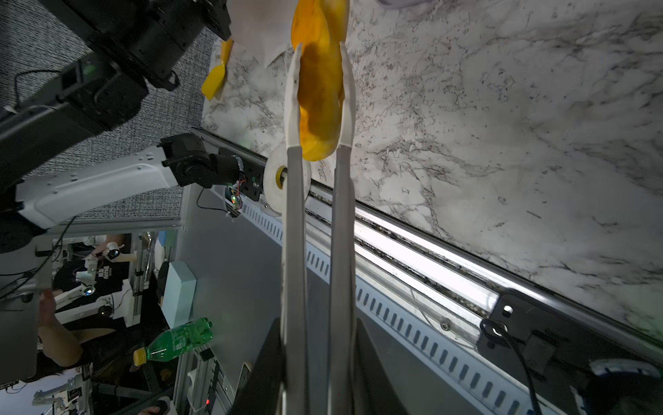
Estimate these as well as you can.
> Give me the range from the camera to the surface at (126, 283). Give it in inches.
42.1 inches
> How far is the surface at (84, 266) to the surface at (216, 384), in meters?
0.837 meters
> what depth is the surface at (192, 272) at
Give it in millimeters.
698 millimeters
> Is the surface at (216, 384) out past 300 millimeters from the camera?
Yes
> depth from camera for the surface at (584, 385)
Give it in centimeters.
18.9 centimeters
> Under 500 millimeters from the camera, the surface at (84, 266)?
No
